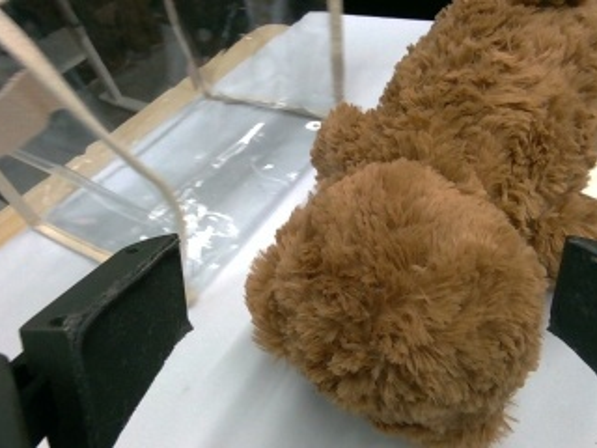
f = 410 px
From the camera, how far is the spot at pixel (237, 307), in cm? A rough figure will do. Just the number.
29
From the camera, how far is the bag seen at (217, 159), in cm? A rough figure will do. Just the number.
42
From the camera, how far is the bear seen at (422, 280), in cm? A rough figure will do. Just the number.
15
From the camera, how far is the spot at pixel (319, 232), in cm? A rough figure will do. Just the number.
18
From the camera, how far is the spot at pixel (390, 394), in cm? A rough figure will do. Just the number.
15
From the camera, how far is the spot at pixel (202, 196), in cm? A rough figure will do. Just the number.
38
